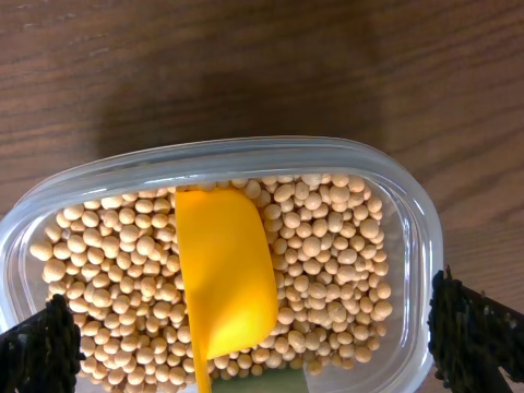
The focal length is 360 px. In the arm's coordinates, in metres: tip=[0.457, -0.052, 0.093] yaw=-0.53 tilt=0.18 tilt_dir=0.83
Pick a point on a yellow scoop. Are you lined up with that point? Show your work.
Yellow scoop: pixel (224, 249)
Where the gripper would land: (237, 269)
Offset right in the picture: about -0.005 m
Offset up in the picture: about 0.006 m
Picture right, in the arm's axes = (cos(yaw), sin(yaw)) = (cos(-0.53), sin(-0.53)) = (0.863, -0.506)
Picture up, in the arm's axes = (-sin(yaw), cos(yaw)) = (0.506, 0.863)
Move = offset right * picture right + offset up * picture up = -0.005 * (0.863, -0.506) + 0.006 * (0.506, 0.863) = (-0.001, 0.008) m
New position = tip + move = (0.457, -0.052) + (-0.001, 0.008) = (0.456, -0.044) m
Length of the move = sqrt((-0.001)^2 + 0.008^2) = 0.008 m
Lined up (within 0.02 m)? 0.008 < 0.02, so yes
